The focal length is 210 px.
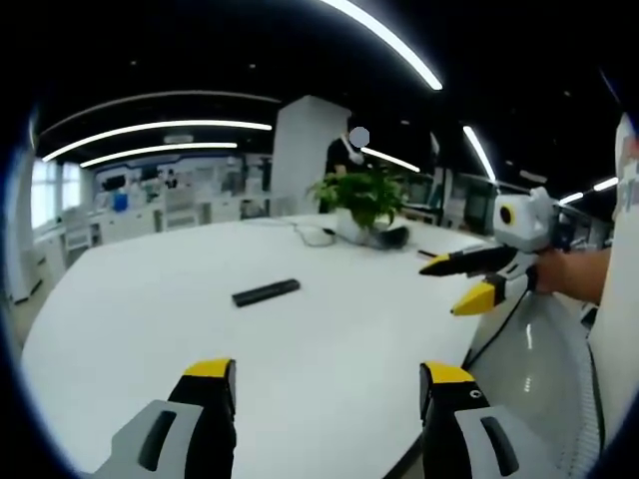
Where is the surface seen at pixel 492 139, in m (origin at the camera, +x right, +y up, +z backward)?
(2.883, 2.098, -2.455)

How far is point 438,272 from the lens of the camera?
264 mm

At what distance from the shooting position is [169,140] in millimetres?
2563

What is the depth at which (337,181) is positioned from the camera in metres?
0.820

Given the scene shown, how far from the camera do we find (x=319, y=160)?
3.065 metres

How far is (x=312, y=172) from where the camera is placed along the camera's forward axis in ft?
10.026

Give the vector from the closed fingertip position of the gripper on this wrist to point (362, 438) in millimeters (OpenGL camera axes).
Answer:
(37, -136, -32)

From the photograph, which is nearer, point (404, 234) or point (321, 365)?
point (321, 365)

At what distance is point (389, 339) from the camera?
12.49 inches

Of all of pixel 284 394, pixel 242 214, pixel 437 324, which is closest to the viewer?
pixel 284 394

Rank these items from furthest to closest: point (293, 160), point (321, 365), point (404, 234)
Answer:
1. point (293, 160)
2. point (404, 234)
3. point (321, 365)

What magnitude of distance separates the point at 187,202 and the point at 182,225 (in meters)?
0.300

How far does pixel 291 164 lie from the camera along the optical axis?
3.127m

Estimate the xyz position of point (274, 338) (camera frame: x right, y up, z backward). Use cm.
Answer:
(-8.6, -12.5, -30.1)

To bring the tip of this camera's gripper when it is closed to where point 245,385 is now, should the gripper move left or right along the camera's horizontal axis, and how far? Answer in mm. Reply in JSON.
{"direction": "left", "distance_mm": 101}

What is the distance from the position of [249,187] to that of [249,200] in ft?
3.305

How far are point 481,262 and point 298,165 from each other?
126.84 inches

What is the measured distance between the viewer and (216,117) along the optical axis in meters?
2.838

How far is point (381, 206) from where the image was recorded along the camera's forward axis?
752 millimetres

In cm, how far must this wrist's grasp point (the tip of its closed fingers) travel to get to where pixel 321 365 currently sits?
16.7

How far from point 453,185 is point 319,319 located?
168.61 inches

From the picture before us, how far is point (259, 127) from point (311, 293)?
13.393ft

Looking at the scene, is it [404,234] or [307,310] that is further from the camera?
[404,234]

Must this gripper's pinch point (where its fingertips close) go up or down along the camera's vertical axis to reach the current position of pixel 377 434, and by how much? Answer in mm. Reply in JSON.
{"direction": "down", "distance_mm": 135}

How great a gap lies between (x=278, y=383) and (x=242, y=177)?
4.027m

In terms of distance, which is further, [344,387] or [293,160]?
[293,160]

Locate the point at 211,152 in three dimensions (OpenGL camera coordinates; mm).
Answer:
(-2162, 1925, -3067)
